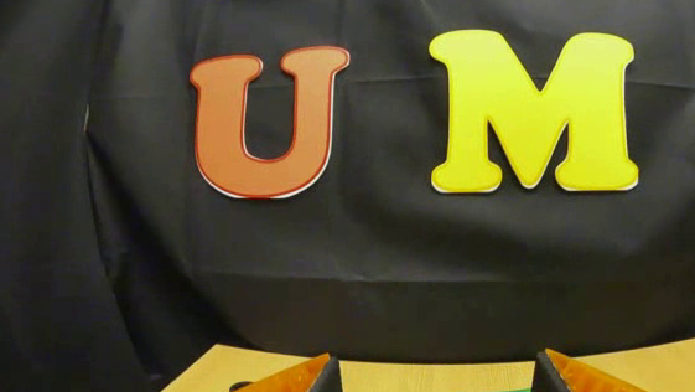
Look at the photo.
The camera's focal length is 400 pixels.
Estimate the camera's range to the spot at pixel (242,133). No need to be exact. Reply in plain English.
It's about 676mm away.
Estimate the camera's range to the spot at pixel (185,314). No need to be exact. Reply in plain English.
It's about 743mm away.
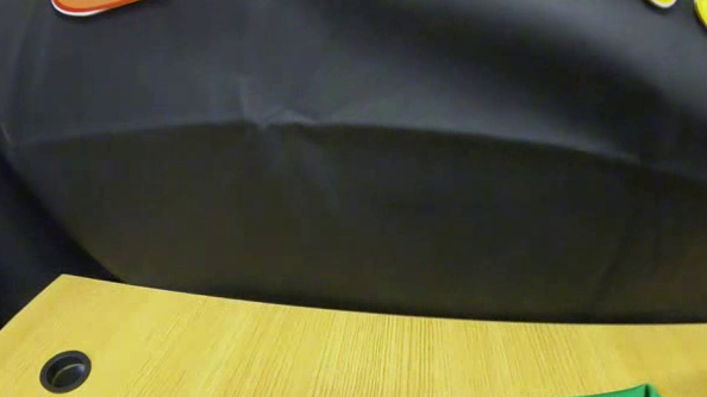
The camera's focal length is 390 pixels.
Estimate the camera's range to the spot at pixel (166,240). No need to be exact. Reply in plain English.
It's about 322mm away.
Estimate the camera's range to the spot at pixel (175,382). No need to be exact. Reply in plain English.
It's about 222mm away.
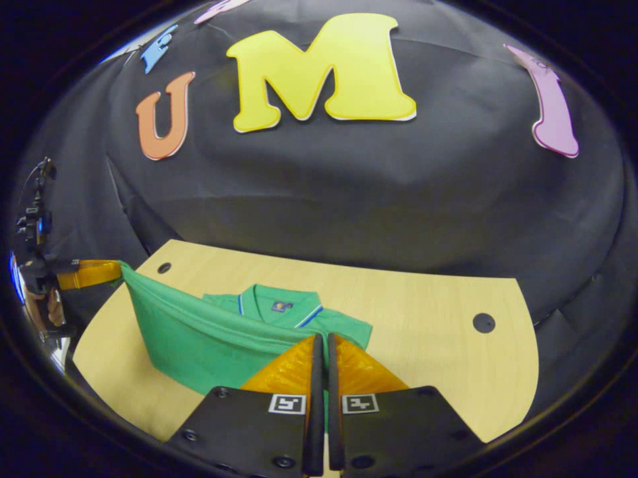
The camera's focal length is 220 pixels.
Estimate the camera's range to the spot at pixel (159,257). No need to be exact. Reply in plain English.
It's about 592mm away.
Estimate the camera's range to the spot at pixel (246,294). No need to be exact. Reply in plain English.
It's about 423mm away.
